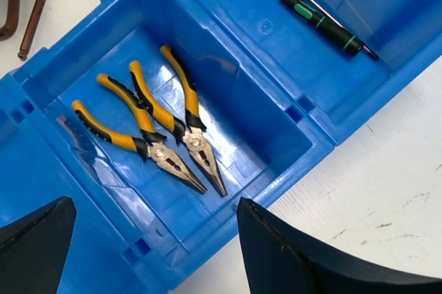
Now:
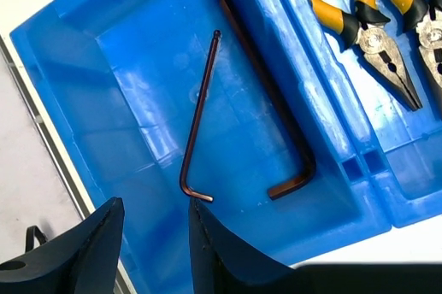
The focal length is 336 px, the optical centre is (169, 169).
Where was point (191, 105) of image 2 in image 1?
hidden
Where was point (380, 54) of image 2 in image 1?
[167, 160]
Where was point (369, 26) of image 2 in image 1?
[153, 143]
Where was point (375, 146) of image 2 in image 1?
[139, 236]
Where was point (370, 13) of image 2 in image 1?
[151, 135]
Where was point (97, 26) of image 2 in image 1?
out of view
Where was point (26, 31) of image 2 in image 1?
out of view
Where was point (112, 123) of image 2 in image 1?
out of view
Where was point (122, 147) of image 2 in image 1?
out of view
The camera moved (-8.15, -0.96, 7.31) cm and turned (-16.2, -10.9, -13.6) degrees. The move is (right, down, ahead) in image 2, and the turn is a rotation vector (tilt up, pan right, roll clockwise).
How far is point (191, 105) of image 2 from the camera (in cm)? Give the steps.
In image 1: hidden, so can't triangulate
Depth by eye ≈ 29.7 cm
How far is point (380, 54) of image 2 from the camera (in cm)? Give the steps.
In image 1: (167, 160)
Lens distortion: small
Corrected for the turn = (167, 160) rotated by (16.2, 10.9, 13.6) degrees = (247, 69)
Parallax in x = 247 − 380 = -133 px
Pixels from centre = 247 − 169 = 78 px
Depth = (focal length × move right − pixels from centre × move ahead) ÷ parallax = (336 × (-8.15) − 78 × 7.31) ÷ (-133) = (-2738.4 − 570.18) ÷ (-133) = -3308.58 ÷ (-133) = 24.9 cm
